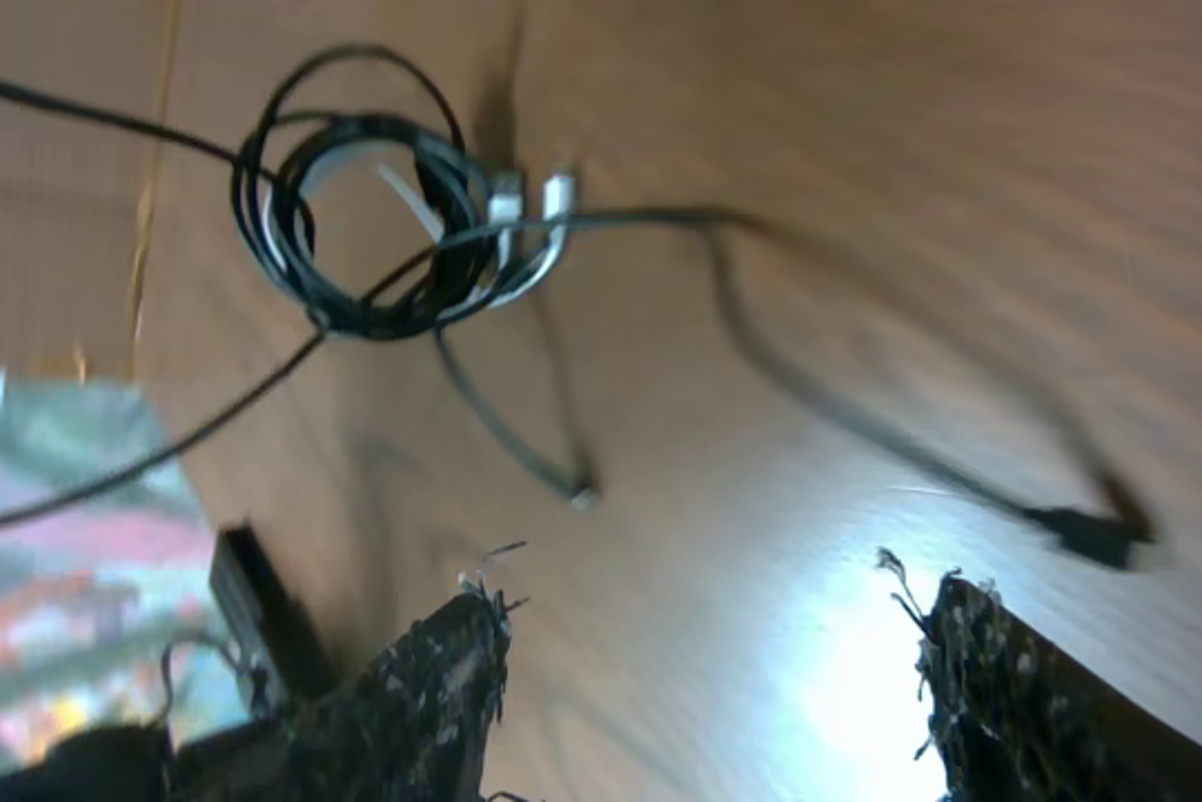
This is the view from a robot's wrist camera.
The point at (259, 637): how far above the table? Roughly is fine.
27mm
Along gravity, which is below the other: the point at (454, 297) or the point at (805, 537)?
The point at (805, 537)
